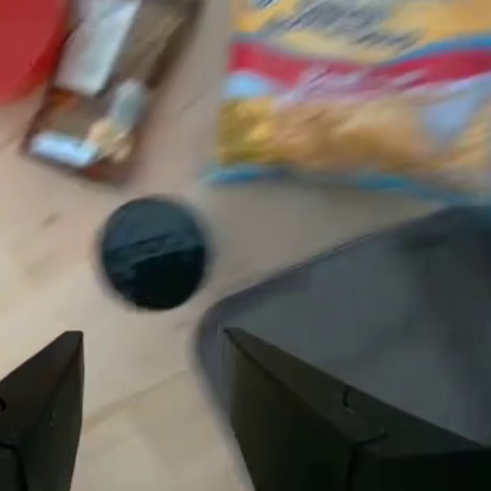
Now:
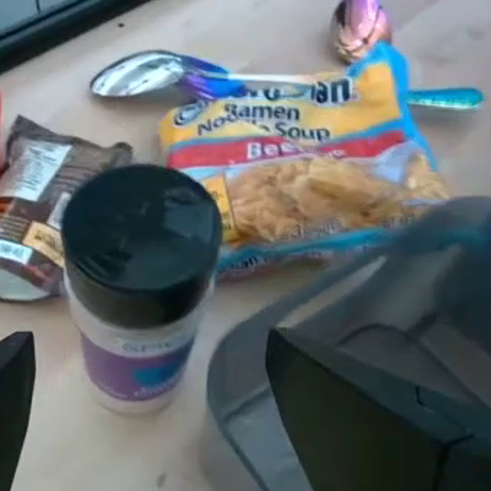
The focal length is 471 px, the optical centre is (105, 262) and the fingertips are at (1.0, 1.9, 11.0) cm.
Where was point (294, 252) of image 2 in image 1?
[326, 179]
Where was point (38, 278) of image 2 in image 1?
[98, 176]
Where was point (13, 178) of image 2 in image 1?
[76, 61]
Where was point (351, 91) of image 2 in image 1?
out of view
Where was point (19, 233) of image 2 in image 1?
[83, 130]
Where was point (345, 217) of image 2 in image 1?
[380, 166]
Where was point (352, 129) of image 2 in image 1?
[449, 34]
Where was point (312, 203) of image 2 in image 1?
[352, 147]
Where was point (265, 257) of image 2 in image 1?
[302, 179]
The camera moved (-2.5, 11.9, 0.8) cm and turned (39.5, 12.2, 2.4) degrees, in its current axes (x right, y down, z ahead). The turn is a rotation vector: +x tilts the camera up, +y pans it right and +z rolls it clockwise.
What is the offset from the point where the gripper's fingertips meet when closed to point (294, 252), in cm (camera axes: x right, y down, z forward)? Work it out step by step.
Match in image 1: (326, 179)
Lens distortion: small
Without the rotation = (326, 179) rotated by (-39.5, -12.2, -2.4) degrees = (232, 514)
Disparity in y = 514 - 252 = 262 px
Pixels from centre = 514 - 262 = 252 px
Depth = (focal length * move down - pixels from centre * move ahead) / disparity = (471 * 11.9 - 252 * 0.8) / 262 = (5604.9 - 201.6) / 262 = 5403.3 / 262 = 20.6 cm
Right of the camera = (x - centre x) * depth / focal length = (294 - 105) * 20.6 / 471 = 8.3 cm
Down from the camera = (y - centre y) * depth / focal length = (252 - 262) * 20.6 / 471 = -0.4 cm
From the fingertips = (right, down, depth) - fingertips = (8.3, -0.4, 20.6) - (1.0, 1.9, 11.0) = (7.3, -2.3, 9.6) cm
Between the fingers? no
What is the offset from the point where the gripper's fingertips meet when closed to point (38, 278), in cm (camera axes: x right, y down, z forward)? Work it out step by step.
Match in image 1: (98, 176)
Lens distortion: small
Without the rotation = (98, 176) rotated by (-39.5, -12.2, -2.4) degrees = (-13, 532)
Disparity in y = 532 - 278 = 254 px
Pixels from centre = 532 - 262 = 270 px
Depth = (focal length * move down - pixels from centre * move ahead) / disparity = (471 * 11.9 - 270 * 0.8) / 254 = (5604.9 - 216) / 254 = 5388.9 / 254 = 21.2 cm
Right of the camera = (x - centre x) * depth / focal length = (38 - 105) * 21.2 / 471 = -3.0 cm
Down from the camera = (y - centre y) * depth / focal length = (278 - 262) * 21.2 / 471 = 0.7 cm
From the fingertips = (right, down, depth) - fingertips = (-3.0, 0.7, 21.2) - (1.0, 1.9, 11.0) = (-4.0, -1.2, 10.2) cm
Between the fingers? no
